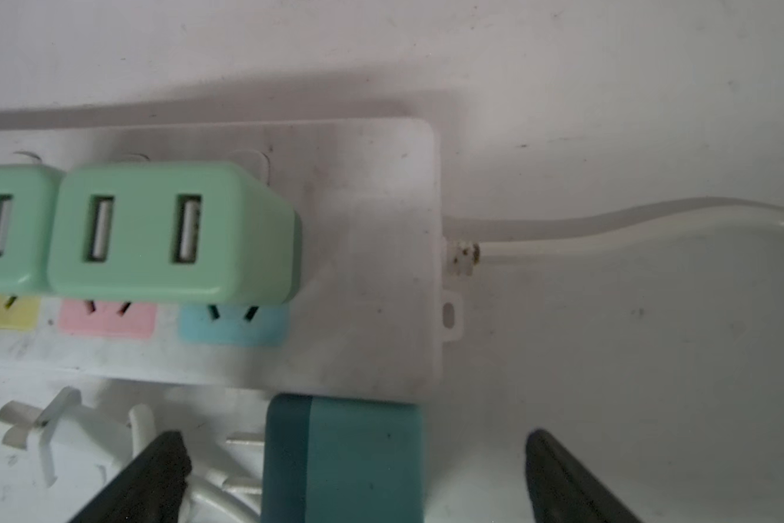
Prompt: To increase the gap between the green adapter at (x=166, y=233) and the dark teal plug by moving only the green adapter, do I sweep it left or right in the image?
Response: left

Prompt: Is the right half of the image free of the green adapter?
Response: yes

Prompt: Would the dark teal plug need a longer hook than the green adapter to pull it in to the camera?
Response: yes

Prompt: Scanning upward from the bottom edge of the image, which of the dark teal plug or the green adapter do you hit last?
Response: the green adapter

